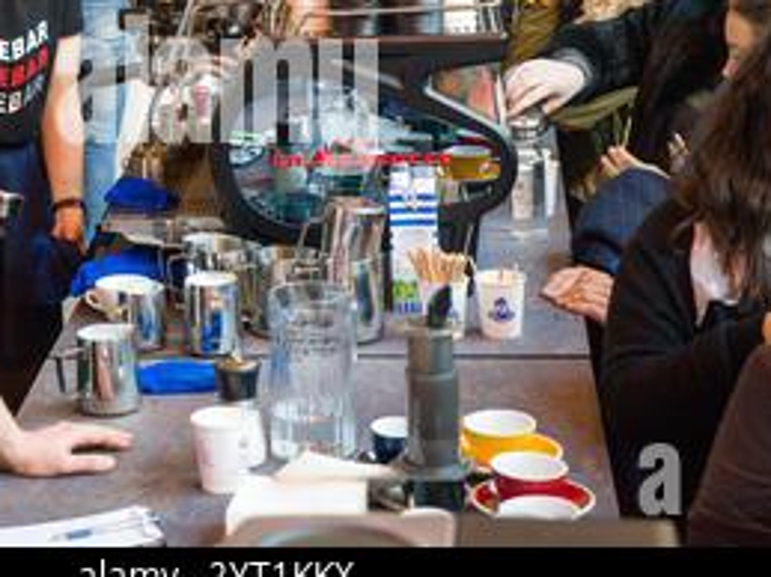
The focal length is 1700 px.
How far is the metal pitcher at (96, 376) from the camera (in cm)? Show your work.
Opposite edges: (96, 322), (96, 418)
Real span ≈ 13.9 cm
Apparent span = 418 - 322 = 96 px
Distance = focal length * real span / apparent span = 1700 * 13.9 / 96 = 246.1 cm
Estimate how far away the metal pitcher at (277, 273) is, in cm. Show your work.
Opposite edges: (267, 245), (267, 337)
Real span ≈ 15.1 cm
Apparent span = 337 - 245 = 92 px
Distance = focal length * real span / apparent span = 1700 * 15.1 / 92 = 279.0 cm
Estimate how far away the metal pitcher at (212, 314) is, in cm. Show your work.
Opposite edges: (210, 270), (214, 358)
Real span ≈ 13.8 cm
Apparent span = sqrt((214 - 210)^2 + (358 - 270)^2) = 88 px
Distance = focal length * real span / apparent span = 1700 * 13.8 / 88 = 266.6 cm
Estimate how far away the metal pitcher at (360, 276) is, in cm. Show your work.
Opposite edges: (361, 198), (358, 341)
Real span ≈ 22.8 cm
Apparent span = sqrt((361 - 358)^2 + (341 - 198)^2) = 143 px
Distance = focal length * real span / apparent span = 1700 * 22.8 / 143 = 271.0 cm
